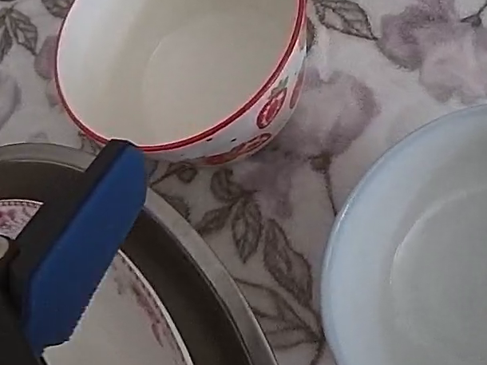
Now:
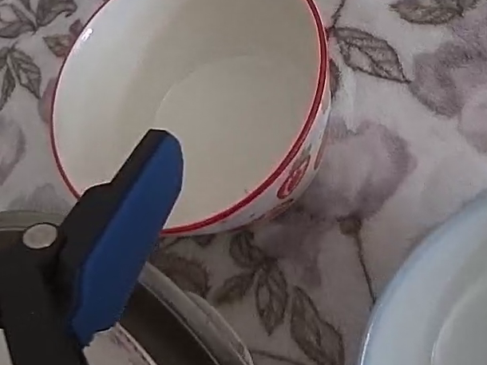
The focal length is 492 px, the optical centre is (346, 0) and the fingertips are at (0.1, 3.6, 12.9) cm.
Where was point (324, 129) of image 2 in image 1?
[298, 74]
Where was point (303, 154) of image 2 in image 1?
[279, 85]
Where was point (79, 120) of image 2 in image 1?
[80, 68]
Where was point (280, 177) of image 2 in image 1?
[259, 103]
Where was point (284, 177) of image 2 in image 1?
[263, 104]
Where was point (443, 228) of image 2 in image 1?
[394, 149]
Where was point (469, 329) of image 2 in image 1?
[424, 247]
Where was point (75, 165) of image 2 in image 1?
[76, 100]
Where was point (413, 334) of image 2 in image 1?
[373, 250]
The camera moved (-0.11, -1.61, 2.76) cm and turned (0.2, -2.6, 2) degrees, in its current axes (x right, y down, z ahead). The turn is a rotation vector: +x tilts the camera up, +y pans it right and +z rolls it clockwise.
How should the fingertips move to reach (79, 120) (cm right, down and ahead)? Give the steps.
Match in image 1: (80, 68)
Lens distortion: too large to triangulate
Estimated depth ≈ 17.3 cm
Right of the camera ≈ -10.7 cm
Down from the camera ≈ 4.8 cm
Offset = (right, down, depth) - fingertips = (-10.7, 4.8, 17.3) - (0.1, 3.6, 12.9) = (-10.8, 1.2, 4.4) cm
Would the fingertips close on that exact spot? no
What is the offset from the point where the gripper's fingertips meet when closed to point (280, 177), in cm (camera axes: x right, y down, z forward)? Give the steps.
Match in image 1: (259, 103)
Lens distortion: too large to triangulate
Estimated depth ≈ 13.6 cm
Right of the camera ≈ -1.9 cm
Down from the camera ≈ 5.2 cm
Offset = (right, down, depth) - fingertips = (-1.9, 5.2, 13.6) - (0.1, 3.6, 12.9) = (-2.0, 1.6, 0.7) cm
Would the fingertips close on that exact spot? maybe
